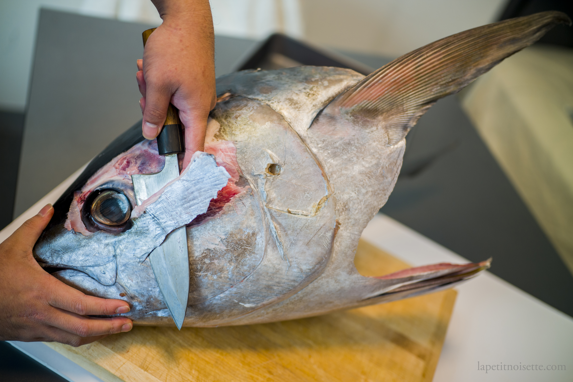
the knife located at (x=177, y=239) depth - 17.7 inches
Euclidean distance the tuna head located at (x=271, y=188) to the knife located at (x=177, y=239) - 4.4 inches
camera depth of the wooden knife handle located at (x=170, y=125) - 17.7 inches
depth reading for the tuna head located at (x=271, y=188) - 18.5 inches
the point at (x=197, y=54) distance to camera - 17.5 inches
